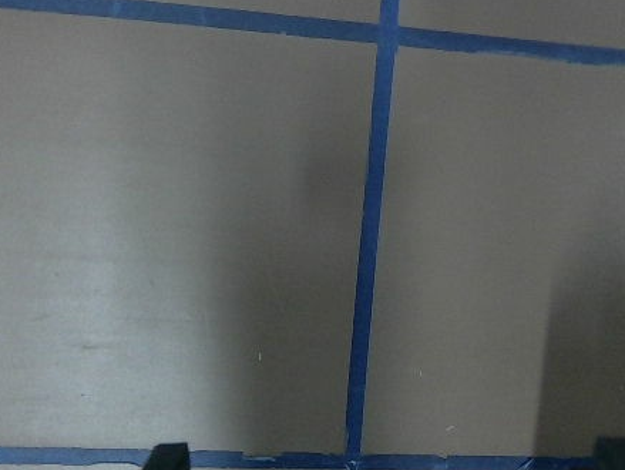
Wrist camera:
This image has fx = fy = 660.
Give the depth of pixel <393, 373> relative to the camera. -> 378 mm
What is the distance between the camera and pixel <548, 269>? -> 376 mm
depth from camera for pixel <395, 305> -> 372 mm
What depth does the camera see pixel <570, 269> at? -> 377 mm
